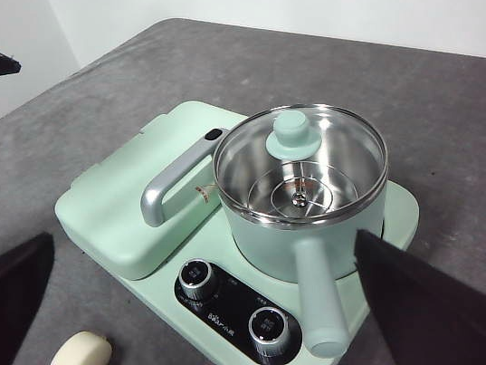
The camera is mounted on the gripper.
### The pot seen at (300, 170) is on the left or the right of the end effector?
right

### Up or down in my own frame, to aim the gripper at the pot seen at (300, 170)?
down

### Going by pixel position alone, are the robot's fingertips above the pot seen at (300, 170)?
no

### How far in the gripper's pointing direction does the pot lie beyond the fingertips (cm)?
25.0

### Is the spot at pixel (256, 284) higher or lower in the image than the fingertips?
lower

